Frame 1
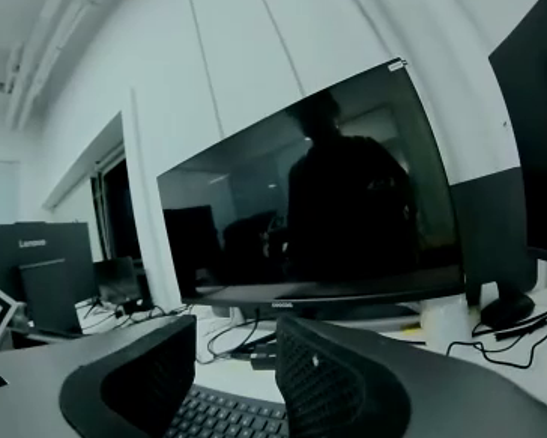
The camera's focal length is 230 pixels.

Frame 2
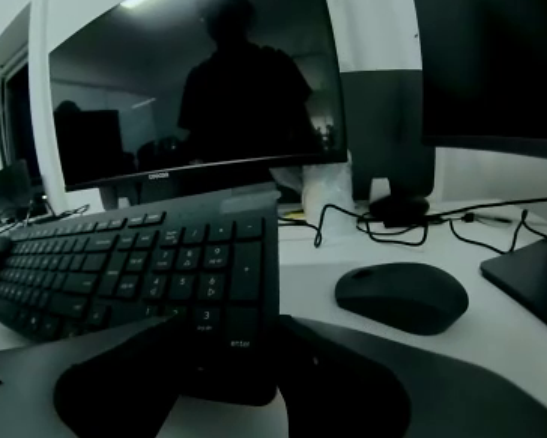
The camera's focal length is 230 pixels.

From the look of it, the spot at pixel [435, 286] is 159mm from the camera.
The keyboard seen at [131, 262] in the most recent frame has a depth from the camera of 105mm.
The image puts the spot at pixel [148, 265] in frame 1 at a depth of 920mm.
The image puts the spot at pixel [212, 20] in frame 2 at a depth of 265mm.
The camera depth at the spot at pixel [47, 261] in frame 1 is 543mm.
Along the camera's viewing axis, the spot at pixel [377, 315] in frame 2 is 170mm out.
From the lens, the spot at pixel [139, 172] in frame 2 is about 367mm away.
